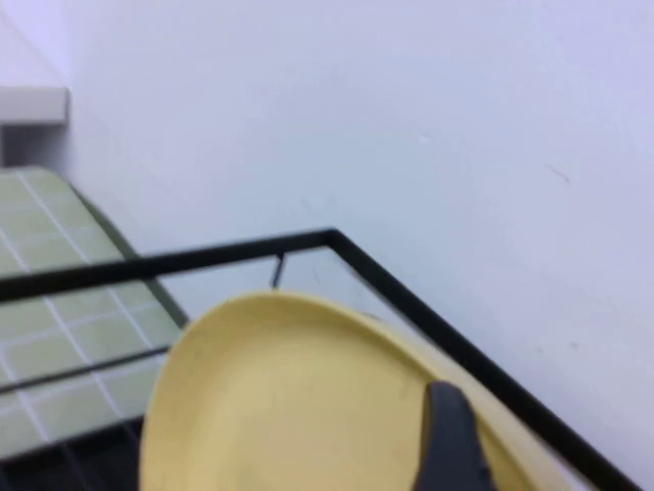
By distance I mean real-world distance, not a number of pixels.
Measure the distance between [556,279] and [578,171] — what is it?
4.5cm

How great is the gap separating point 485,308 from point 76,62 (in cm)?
41.1

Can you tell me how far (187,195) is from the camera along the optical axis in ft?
1.403

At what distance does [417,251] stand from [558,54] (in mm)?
107

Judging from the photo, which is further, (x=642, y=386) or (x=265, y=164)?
(x=265, y=164)

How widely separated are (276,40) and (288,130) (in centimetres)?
4.7

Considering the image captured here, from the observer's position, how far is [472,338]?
0.283 meters

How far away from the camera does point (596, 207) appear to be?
0.745 feet

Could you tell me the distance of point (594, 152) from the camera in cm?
22.2

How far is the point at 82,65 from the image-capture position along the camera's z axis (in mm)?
510

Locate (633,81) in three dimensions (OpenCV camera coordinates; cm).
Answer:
(10.6, -5.8, 20.8)

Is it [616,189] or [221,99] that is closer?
[616,189]

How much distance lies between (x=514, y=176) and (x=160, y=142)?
0.902 feet

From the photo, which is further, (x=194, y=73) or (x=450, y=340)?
(x=194, y=73)

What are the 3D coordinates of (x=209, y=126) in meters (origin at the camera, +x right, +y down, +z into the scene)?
(-0.069, -0.081, 0.392)

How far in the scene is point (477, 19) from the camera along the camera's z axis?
245mm

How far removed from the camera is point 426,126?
0.274 meters

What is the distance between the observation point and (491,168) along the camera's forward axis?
0.255 metres

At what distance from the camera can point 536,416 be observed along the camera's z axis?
0.262m

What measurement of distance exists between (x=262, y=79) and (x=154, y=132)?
13.2 cm

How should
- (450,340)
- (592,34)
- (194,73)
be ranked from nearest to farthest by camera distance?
(592,34), (450,340), (194,73)

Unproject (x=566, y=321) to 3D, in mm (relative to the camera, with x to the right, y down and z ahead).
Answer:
(100, 27, 248)

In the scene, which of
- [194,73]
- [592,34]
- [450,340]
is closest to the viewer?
[592,34]
